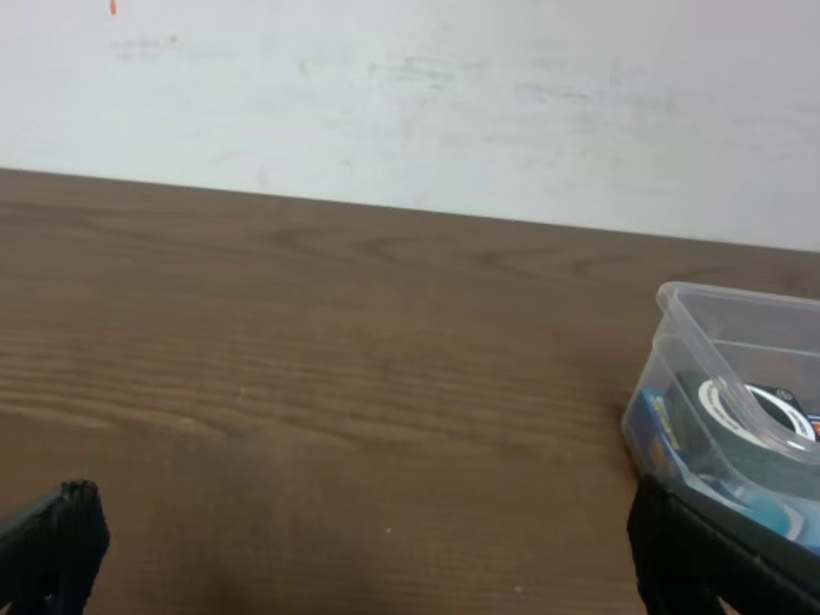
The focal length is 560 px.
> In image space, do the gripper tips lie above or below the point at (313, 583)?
Above.
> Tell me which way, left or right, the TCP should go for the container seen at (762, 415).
Right.
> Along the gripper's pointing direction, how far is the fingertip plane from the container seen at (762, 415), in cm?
12 cm.
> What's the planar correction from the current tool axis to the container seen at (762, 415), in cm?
Right 18 cm, down 8 cm.
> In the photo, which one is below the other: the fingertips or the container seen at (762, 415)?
The fingertips.
